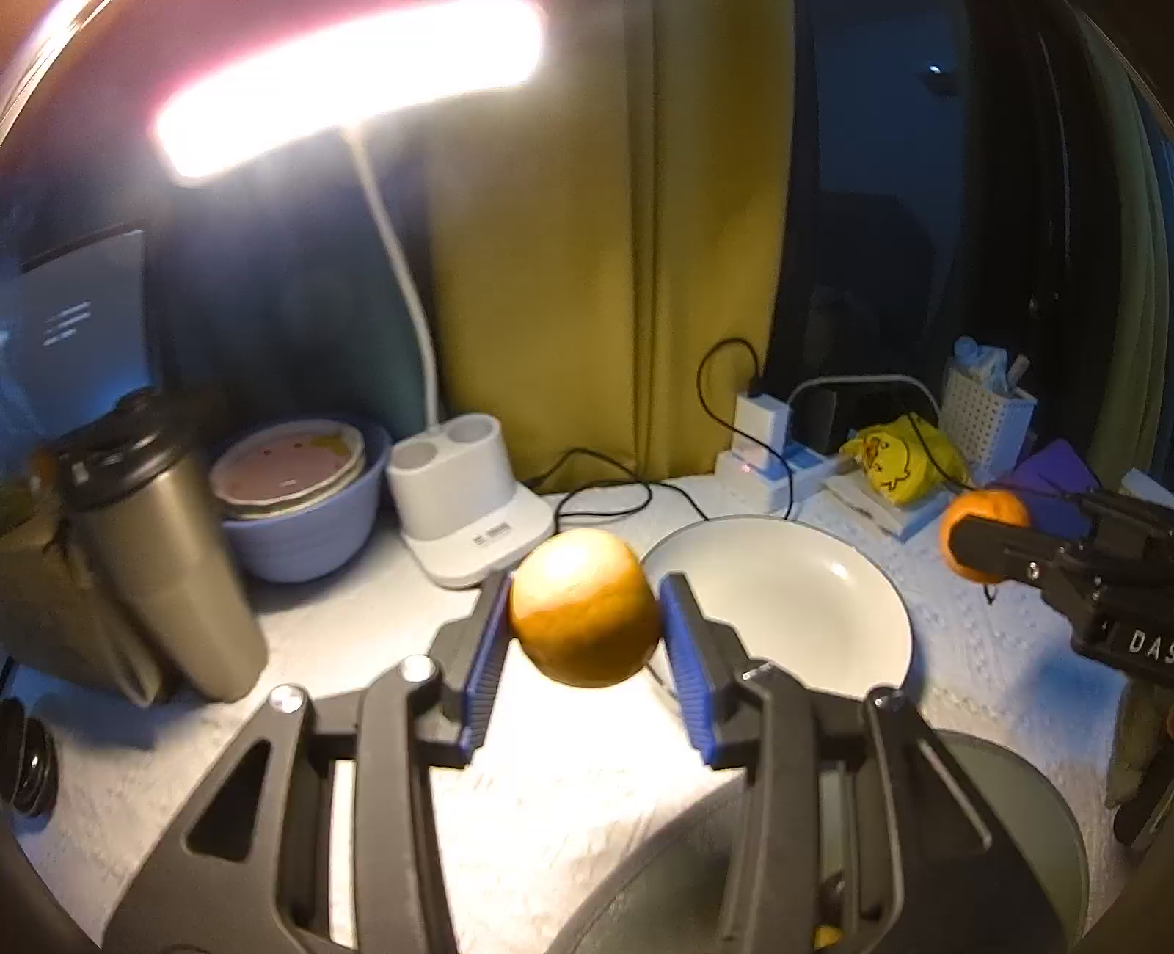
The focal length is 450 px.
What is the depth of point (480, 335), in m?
0.304
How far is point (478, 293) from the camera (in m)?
0.284
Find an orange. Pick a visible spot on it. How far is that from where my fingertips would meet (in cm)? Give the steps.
Where the fingertips would meet: at (583, 592), depth ≈ 13.1 cm
Orange: at (585, 614), depth ≈ 9.6 cm
Ahead = object depth - fingertip depth = 9.6 - 13.1 = -3.5 cm
Right of the fingertips ≈ 0.1 cm
Down from the fingertips ≈ -0.4 cm
Distance = sqrt(ahead^2 + right^2 + down^2) = sqrt((-3.5)^2 + 0.1^2 + (-0.4)^2) = 3.5 cm
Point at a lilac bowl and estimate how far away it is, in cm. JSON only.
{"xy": [303, 544], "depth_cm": 23.5}
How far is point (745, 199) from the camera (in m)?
0.260
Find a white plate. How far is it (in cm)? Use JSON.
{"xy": [808, 604], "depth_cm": 25.7}
